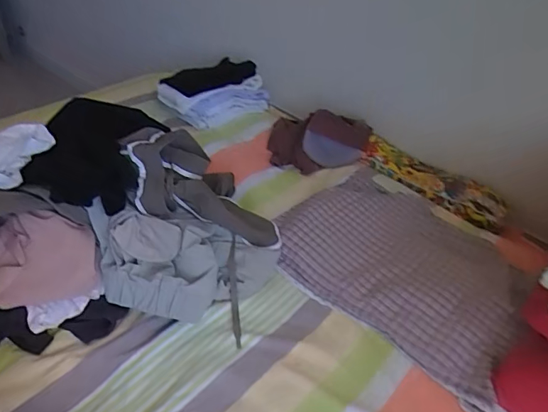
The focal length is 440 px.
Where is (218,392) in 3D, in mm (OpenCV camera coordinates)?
(-72, 240, 570)

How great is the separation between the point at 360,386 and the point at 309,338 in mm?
99

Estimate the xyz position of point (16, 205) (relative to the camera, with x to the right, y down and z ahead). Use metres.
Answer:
(-0.360, 0.000, 0.619)

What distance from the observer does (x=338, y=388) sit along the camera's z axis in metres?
0.58

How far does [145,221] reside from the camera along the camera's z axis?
667 mm

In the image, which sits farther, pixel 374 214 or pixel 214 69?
pixel 214 69

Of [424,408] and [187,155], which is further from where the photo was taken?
[187,155]

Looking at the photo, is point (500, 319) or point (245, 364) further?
point (500, 319)

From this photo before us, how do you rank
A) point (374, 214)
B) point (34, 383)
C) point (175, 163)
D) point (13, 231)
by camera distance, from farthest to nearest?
1. point (374, 214)
2. point (175, 163)
3. point (13, 231)
4. point (34, 383)

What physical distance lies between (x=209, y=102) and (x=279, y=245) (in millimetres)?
469

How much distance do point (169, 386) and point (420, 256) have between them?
465 mm

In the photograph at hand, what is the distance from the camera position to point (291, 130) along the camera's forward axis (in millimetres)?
1037

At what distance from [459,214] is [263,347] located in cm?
54.7

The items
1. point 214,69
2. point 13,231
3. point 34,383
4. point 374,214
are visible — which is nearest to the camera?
point 34,383

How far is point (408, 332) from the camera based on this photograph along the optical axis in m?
0.66

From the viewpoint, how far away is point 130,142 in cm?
75.0

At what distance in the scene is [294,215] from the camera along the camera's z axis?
830mm

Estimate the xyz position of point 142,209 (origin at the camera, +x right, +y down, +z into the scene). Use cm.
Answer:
(-20.6, 0.6, 69.3)

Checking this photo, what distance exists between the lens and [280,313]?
0.68 metres

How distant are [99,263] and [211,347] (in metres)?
0.20

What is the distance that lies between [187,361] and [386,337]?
0.29 meters

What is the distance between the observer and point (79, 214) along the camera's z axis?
0.66 meters

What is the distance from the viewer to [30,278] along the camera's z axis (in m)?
0.60
